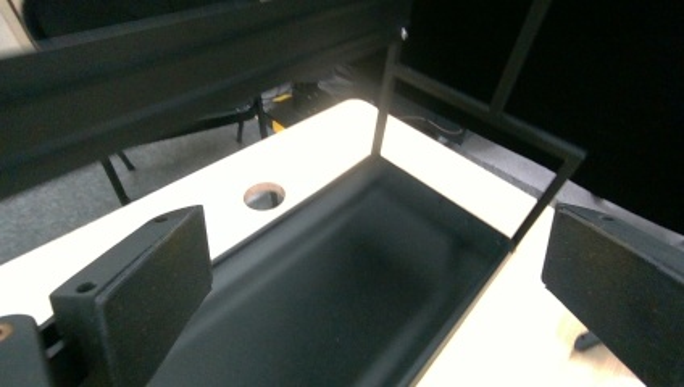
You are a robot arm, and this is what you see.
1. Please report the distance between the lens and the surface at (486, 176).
About 41.2 centimetres from the camera.
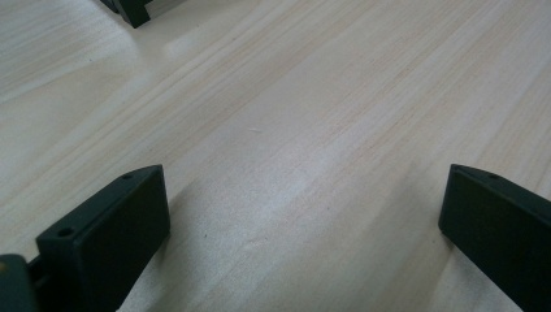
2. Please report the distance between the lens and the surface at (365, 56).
About 18.3 centimetres from the camera.
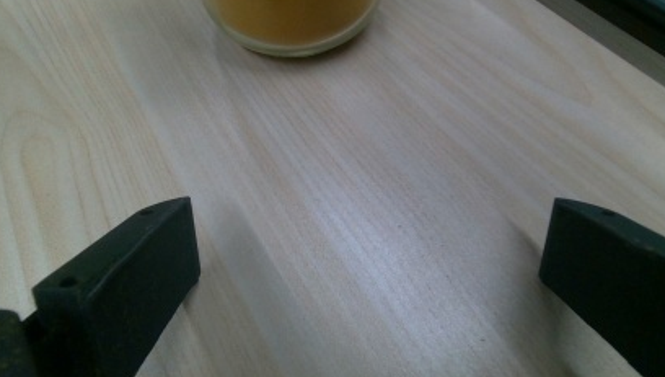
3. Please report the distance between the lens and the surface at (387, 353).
About 12.7 centimetres from the camera.
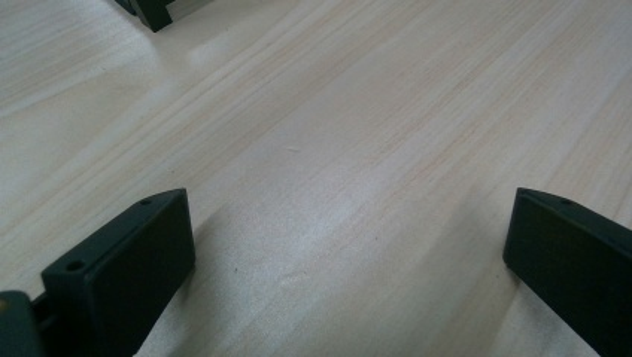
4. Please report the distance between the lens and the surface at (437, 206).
About 14.0 centimetres from the camera.
